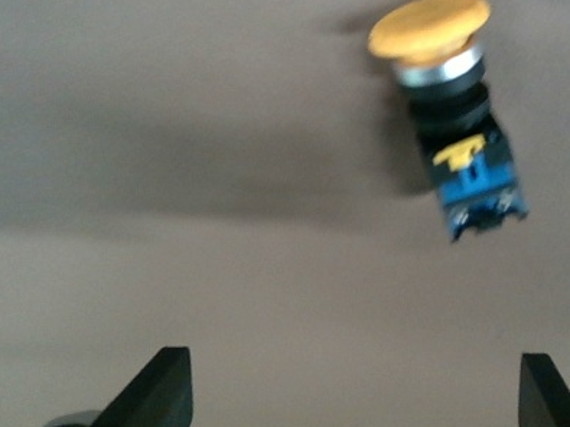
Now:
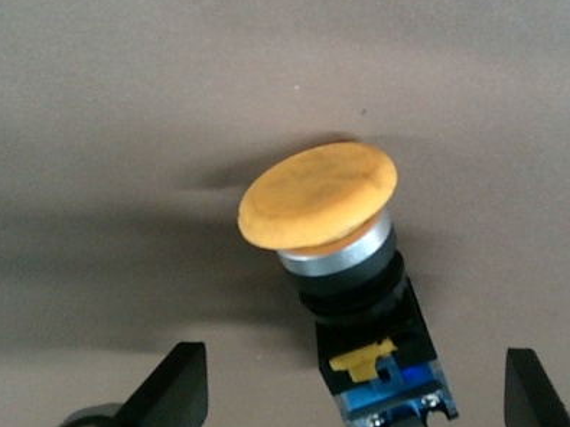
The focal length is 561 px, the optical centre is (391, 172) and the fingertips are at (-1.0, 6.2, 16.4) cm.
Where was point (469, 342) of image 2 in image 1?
[533, 182]
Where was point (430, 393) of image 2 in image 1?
[507, 194]
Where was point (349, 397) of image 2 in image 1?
[446, 190]
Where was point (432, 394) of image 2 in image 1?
[507, 197]
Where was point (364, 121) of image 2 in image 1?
out of view
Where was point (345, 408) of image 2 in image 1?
[441, 201]
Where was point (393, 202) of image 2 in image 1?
[485, 32]
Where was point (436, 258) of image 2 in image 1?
[510, 101]
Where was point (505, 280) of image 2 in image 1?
[568, 126]
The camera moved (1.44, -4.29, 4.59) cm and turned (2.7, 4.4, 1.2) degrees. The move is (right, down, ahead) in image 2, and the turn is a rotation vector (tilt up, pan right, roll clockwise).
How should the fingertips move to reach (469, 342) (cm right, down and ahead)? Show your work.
In image 1: (533, 182)
Lens distortion: small
Without the rotation = (533, 182) rotated by (-2.7, -4.4, -1.2) degrees = (489, 206)
Shift in y = 206 - 342 = -136 px
Pixels from centre = 206 - 172 = 34 px
Depth = (focal length · move down - pixels from centre · move ahead) / shift = (561 · (-4.29) - 34 · 4.59) / (-136) = (-2406.69 - 156.06) / (-136) = -2562.75 / (-136) = 18.8 cm
Right of the camera = (x - centre x) · depth / focal length = (469 - 391) · 18.8 / 561 = 2.6 cm
Down from the camera = (y - centre y) · depth / focal length = (342 - 172) · 18.8 / 561 = 5.7 cm
From the fingertips = (right, down, depth) - fingertips = (2.6, 5.7, 18.8) - (-1.0, 6.2, 16.4) = (3.6, -0.5, 2.4) cm
If I closed now, would that point be between the fingertips? no
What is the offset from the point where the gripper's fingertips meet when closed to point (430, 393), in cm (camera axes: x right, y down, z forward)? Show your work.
In image 1: (507, 194)
Lens distortion: small
Without the rotation = (507, 194) rotated by (-2.7, -4.4, -1.2) degrees = (464, 218)
Shift in y = 218 - 393 = -175 px
Pixels from centre = 218 - 172 = 46 px
Depth = (focal length · move down - pixels from centre · move ahead) / shift = (561 · (-4.29) - 46 · 4.59) / (-175) = (-2406.69 - 211.14) / (-175) = -2617.83 / (-175) = 15.0 cm
Right of the camera = (x - centre x) · depth / focal length = (430 - 391) · 15.0 / 561 = 1.0 cm
Down from the camera = (y - centre y) · depth / focal length = (393 - 172) · 15.0 / 561 = 5.9 cm
From the fingertips = (right, down, depth) - fingertips = (1.0, 5.9, 15.0) - (-1.0, 6.2, 16.4) = (2.0, -0.3, -1.4) cm
If I closed now, would that point be between the fingertips? maybe
